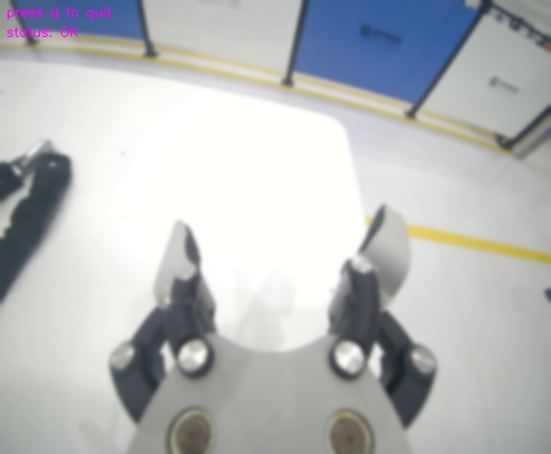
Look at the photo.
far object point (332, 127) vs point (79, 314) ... Point (332, 127).
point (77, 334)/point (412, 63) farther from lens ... Point (412, 63).
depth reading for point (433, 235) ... 1.33 meters.
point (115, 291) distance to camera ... 0.18 meters.
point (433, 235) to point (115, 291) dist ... 1.66 meters.
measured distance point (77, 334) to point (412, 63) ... 2.76 meters.
